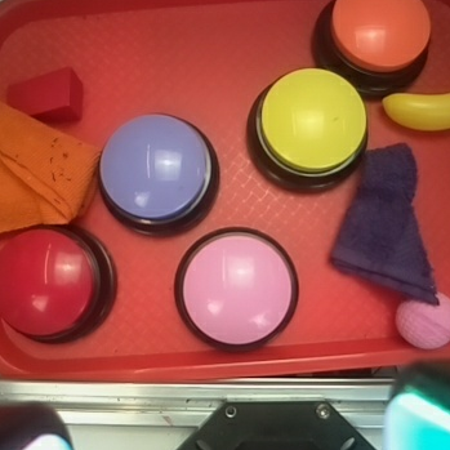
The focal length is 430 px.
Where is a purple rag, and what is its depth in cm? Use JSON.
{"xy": [379, 245], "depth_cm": 29.1}
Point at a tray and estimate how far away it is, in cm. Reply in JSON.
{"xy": [187, 45], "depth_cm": 32.2}
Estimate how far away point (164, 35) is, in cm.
32.3
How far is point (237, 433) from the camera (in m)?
0.27
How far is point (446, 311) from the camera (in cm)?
27.5
